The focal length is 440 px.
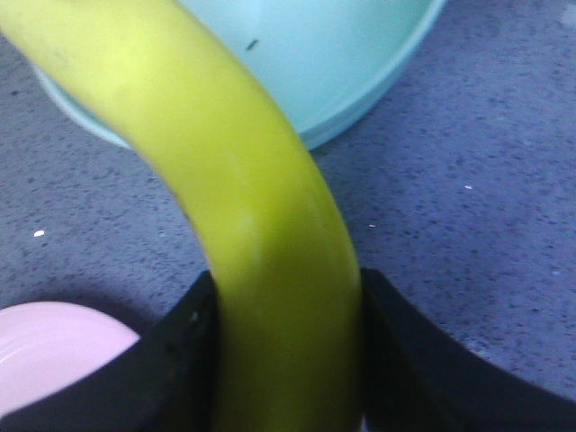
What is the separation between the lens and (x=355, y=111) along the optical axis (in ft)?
0.600

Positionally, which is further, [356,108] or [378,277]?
[356,108]

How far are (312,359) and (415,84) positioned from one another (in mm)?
215

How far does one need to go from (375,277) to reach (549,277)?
16.1 centimetres

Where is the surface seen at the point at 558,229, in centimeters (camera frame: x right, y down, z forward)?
(13.6, 1.6, 22.6)

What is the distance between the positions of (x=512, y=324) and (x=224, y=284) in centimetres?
17.9

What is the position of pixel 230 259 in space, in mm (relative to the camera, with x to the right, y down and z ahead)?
(-12, 13, 95)

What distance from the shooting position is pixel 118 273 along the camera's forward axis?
264mm

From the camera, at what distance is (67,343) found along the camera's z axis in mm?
250

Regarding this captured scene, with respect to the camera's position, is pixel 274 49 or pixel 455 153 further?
pixel 274 49

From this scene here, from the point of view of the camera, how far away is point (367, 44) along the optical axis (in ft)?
0.818

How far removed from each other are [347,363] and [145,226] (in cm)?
22.0

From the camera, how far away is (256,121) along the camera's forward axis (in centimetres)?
9.6

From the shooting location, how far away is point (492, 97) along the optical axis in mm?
249

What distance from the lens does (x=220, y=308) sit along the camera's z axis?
0.098 metres

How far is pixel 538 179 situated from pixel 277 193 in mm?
194

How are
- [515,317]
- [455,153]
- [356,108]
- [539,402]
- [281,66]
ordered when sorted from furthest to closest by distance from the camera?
1. [281,66]
2. [455,153]
3. [515,317]
4. [356,108]
5. [539,402]

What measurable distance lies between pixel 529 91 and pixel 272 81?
0.145 meters

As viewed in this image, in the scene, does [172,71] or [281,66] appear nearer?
[172,71]

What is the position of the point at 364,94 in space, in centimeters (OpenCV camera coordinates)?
(2.8, -3.8, 16.4)

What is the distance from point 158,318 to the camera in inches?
9.94

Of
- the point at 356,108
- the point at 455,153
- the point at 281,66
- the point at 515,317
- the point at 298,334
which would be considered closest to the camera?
the point at 298,334

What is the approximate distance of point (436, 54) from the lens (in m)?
0.262
